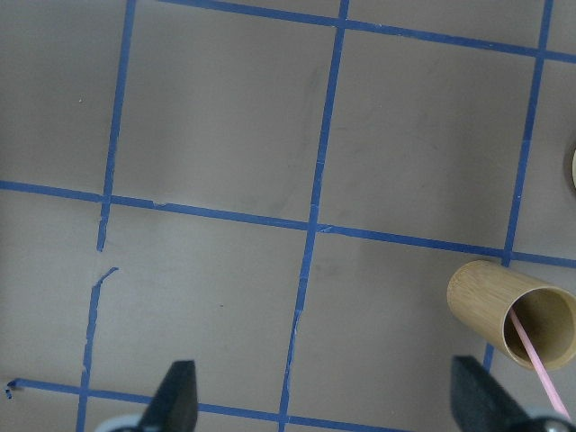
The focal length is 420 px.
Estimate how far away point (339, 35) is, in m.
0.48
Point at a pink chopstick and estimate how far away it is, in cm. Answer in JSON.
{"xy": [551, 391], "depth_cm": 35.8}
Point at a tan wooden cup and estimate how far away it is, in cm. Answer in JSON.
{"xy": [484, 288], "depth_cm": 43.0}
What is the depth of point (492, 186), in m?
0.50
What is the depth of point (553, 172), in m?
0.49
